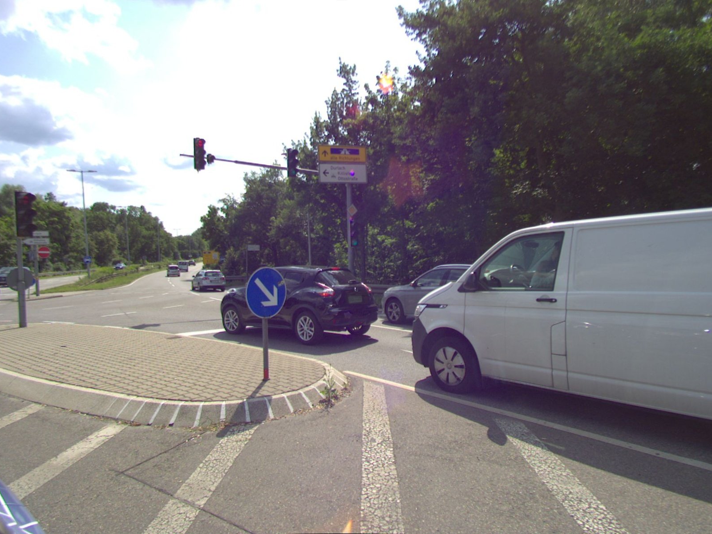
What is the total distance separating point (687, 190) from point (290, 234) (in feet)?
79.4

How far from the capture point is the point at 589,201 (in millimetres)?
15344

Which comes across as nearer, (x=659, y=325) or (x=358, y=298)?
(x=659, y=325)

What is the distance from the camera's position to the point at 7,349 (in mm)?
8106

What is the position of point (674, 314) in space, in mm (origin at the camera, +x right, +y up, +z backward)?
(2545, -367, -3622)

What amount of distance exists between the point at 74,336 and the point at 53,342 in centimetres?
120

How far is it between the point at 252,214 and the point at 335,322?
1268 inches

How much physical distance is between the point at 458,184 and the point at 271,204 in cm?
2370

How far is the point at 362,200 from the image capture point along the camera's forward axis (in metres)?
24.5

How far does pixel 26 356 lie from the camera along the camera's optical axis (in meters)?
7.34

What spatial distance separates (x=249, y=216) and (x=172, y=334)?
2924cm

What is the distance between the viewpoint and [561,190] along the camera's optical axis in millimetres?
14737

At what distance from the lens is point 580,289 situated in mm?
4202

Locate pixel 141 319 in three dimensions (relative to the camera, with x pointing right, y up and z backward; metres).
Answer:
(-6.84, -1.63, -14.00)

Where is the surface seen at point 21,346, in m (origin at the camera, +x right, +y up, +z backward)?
(-6.51, -1.50, -8.47)

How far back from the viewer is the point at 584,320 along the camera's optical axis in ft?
13.5

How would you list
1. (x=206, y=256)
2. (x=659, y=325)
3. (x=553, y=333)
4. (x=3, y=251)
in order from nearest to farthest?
1. (x=659, y=325)
2. (x=553, y=333)
3. (x=3, y=251)
4. (x=206, y=256)

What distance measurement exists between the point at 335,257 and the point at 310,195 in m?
9.77

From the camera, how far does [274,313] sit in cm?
533

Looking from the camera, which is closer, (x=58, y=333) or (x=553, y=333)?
(x=553, y=333)

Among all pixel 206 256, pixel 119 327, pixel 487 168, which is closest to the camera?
pixel 119 327

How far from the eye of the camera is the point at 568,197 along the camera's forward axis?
574 inches
